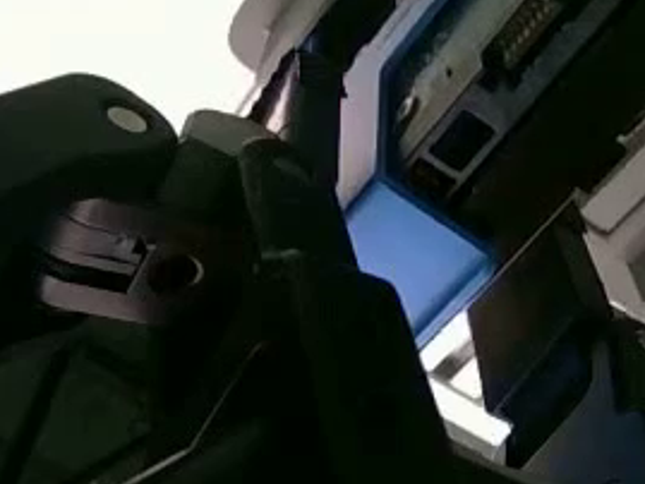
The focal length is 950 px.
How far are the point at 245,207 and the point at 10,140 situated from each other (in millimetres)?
27

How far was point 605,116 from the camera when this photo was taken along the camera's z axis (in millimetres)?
122

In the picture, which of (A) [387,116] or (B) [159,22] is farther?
(B) [159,22]

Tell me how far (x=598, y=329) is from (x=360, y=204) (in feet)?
0.118

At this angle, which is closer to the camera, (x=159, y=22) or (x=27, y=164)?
(x=27, y=164)

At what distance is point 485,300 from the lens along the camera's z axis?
15.0 cm

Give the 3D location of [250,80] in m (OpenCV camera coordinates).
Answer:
(-0.022, -0.050, 0.291)

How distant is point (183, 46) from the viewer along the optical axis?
28.7 cm

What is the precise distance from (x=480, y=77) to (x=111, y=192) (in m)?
0.049

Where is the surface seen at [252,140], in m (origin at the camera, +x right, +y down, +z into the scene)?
(-0.009, -0.013, 0.124)

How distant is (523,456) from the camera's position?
4.99 inches

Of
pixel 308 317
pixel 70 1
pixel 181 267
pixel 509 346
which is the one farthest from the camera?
pixel 70 1

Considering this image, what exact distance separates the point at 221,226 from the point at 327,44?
0.373ft

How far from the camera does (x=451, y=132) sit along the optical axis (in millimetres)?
125

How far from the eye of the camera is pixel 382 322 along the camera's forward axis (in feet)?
0.304

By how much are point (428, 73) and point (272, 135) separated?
27 mm

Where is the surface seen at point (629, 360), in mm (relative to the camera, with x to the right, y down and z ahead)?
(38, 15, 117)

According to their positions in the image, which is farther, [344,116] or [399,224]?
[344,116]

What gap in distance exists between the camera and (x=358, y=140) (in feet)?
0.463

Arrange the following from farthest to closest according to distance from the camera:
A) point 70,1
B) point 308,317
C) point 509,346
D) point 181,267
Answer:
point 70,1 > point 509,346 > point 181,267 > point 308,317

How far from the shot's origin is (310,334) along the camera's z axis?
0.086 metres

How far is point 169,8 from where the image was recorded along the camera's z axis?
0.921ft

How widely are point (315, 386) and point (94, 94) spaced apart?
0.048 m
